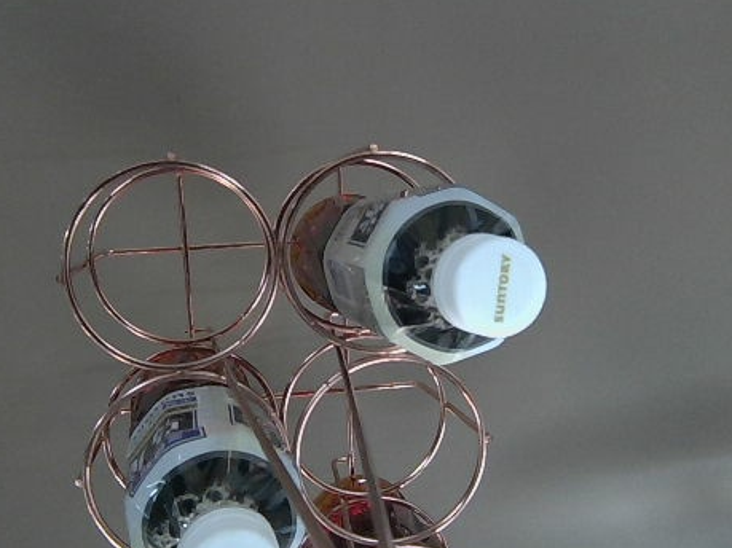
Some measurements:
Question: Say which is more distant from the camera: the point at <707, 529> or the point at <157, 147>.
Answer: the point at <707, 529>

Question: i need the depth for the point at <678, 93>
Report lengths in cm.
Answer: 53.5 cm

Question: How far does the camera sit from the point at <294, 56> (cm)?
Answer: 49.2 cm

